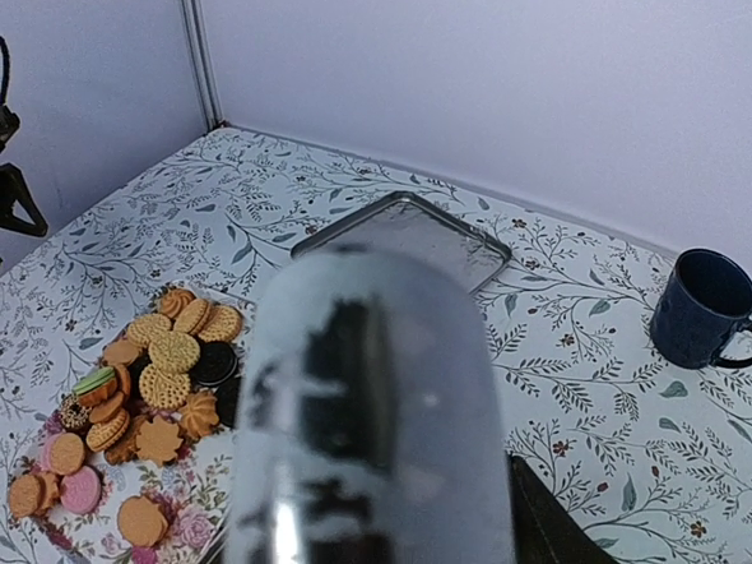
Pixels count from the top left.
If only the right half of the picture were kept, would the dark mug be cropped out?
=> no
If you ran np.flipud on the photo, which side would the dark mug appear on, right or left?
=> right
